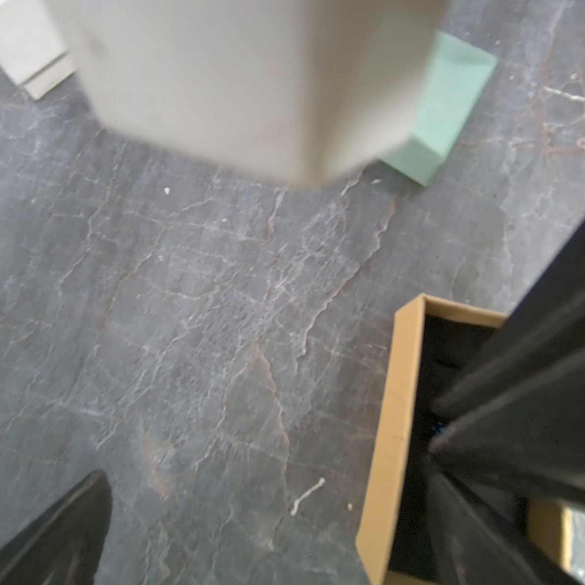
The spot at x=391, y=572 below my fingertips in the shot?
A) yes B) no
A) yes
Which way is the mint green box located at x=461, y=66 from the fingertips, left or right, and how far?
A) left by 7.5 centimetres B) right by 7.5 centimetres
B) right by 7.5 centimetres
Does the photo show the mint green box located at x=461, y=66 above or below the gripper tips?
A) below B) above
B) above
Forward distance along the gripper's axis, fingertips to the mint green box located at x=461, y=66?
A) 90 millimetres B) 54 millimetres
A) 90 millimetres
